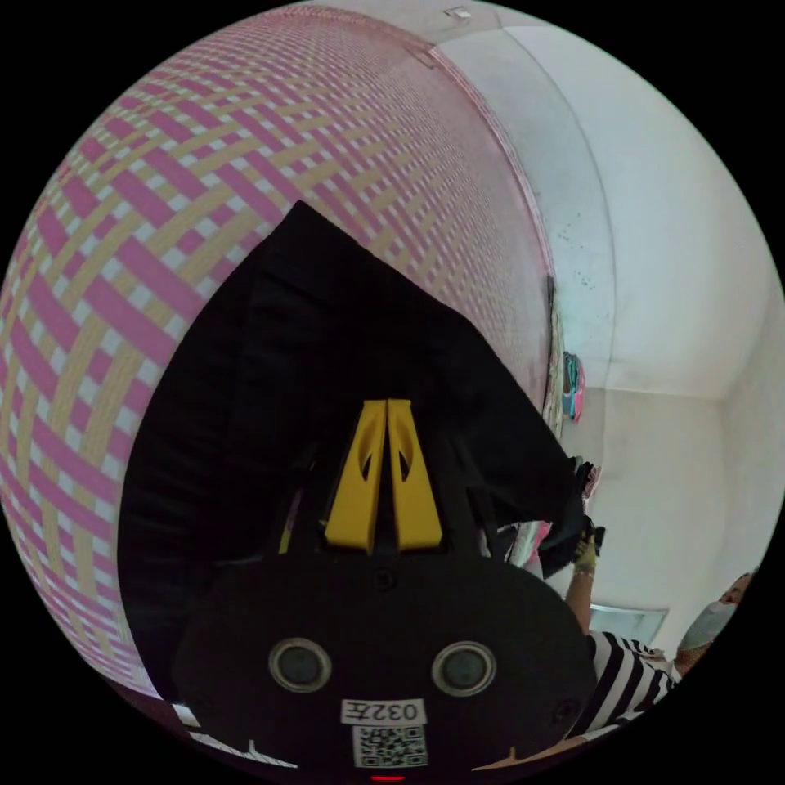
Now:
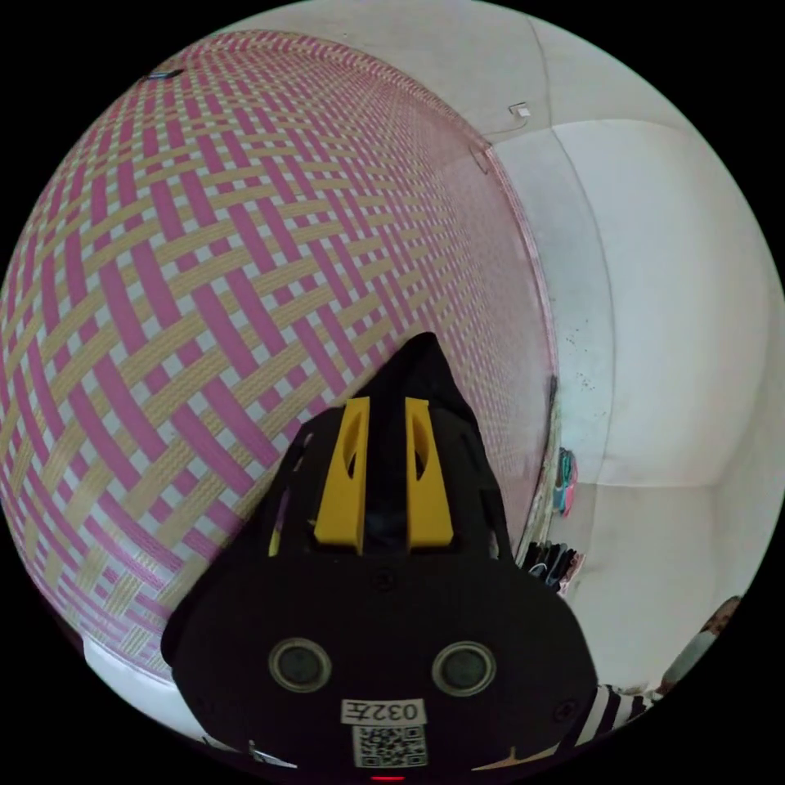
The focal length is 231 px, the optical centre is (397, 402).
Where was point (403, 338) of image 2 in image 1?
[372, 250]
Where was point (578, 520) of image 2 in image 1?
[589, 427]
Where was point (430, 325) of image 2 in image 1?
[405, 229]
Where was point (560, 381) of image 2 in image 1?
[557, 281]
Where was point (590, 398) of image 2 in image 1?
[590, 299]
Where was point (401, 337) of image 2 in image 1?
[368, 248]
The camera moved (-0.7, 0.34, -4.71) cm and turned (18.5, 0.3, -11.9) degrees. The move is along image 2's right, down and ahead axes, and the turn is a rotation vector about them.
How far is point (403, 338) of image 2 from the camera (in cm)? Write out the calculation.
In image 1: (372, 250)
Lens distortion: too large to triangulate
Depth ≈ 23.7 cm
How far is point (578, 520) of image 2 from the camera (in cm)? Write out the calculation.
In image 1: (589, 427)
Lens distortion: too large to triangulate
Depth ≈ 187.1 cm
